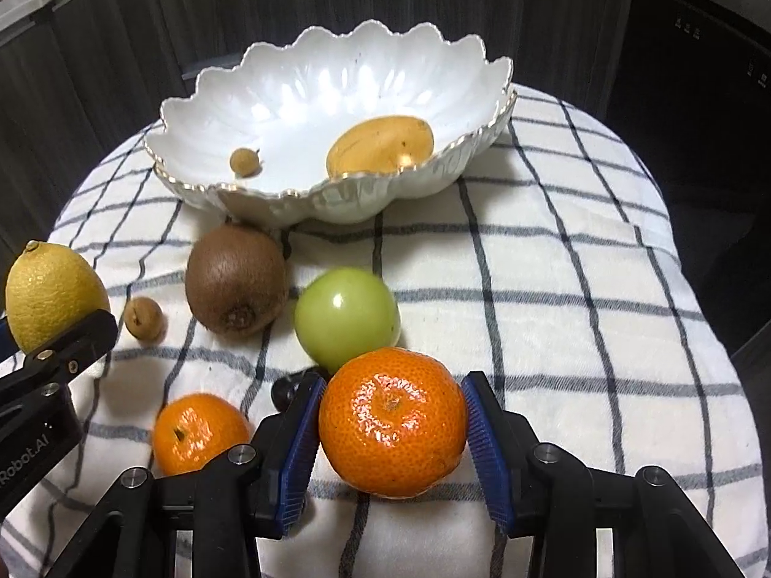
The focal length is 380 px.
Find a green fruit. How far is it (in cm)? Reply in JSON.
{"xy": [347, 315], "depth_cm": 15.5}
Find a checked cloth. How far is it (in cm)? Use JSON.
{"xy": [538, 273], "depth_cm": 21.3}
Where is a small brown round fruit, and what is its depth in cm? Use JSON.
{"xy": [142, 315], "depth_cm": 18.7}
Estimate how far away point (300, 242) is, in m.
0.237
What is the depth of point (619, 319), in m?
0.189
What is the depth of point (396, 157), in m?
0.238
